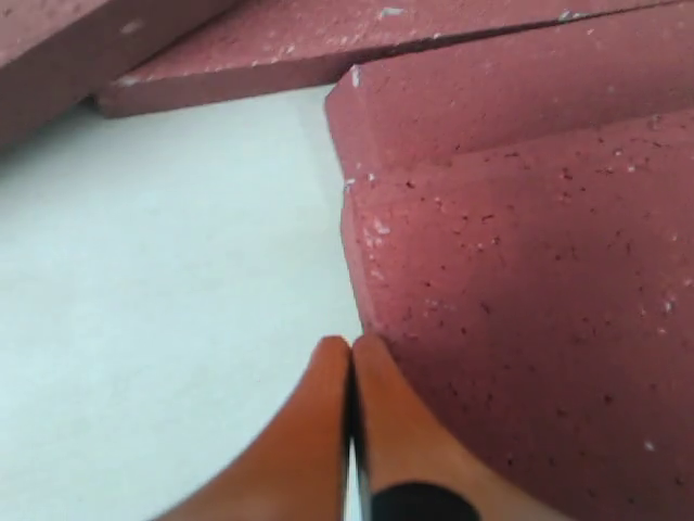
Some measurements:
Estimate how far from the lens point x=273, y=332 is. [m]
0.268 m.
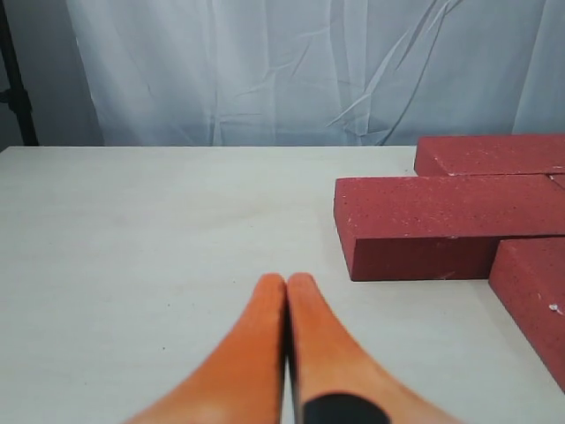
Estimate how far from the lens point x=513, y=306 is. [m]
0.368 m.
